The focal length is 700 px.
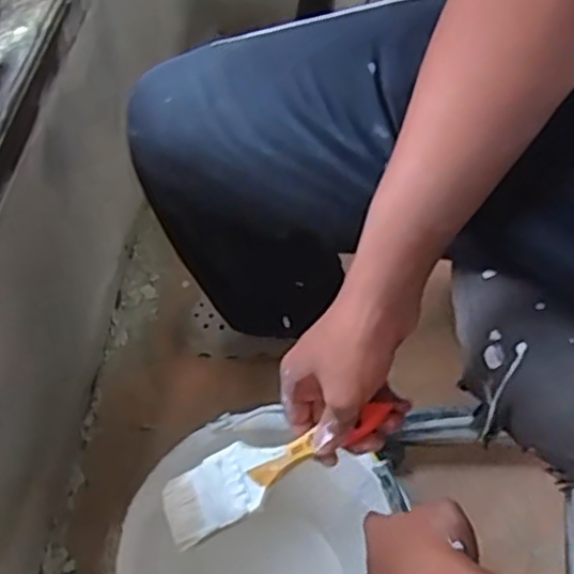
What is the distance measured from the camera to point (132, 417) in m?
0.95

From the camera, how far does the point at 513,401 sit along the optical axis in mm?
517

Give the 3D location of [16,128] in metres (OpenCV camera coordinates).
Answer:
(-0.227, -0.132, 0.557)

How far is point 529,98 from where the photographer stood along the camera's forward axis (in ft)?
1.41

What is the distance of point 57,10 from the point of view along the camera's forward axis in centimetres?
61.7

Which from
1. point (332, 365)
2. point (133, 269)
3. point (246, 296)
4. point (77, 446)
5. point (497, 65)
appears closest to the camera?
point (497, 65)

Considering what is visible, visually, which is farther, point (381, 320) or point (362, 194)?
point (362, 194)

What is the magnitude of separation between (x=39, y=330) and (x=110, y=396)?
0.498ft

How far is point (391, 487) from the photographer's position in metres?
0.59

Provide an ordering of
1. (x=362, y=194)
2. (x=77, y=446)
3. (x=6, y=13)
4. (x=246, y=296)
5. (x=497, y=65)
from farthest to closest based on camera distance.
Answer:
(x=77, y=446)
(x=246, y=296)
(x=6, y=13)
(x=362, y=194)
(x=497, y=65)

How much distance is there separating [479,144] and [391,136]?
0.232 ft

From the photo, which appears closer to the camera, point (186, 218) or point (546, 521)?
point (186, 218)

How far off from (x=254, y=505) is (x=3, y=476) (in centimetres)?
29.7

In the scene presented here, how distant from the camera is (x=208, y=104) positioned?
53.6cm

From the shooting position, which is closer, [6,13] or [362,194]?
[362,194]

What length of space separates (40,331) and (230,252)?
31.6cm

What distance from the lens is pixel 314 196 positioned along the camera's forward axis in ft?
1.77

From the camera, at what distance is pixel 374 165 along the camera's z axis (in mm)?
506

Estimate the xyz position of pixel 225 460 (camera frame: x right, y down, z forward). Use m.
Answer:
(-0.048, 0.129, 0.543)

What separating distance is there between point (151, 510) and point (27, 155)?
1.179ft

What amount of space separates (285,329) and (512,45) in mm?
549

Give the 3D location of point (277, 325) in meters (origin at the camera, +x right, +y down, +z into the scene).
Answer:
(-0.014, 0.047, 0.900)

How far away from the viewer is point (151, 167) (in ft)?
1.96
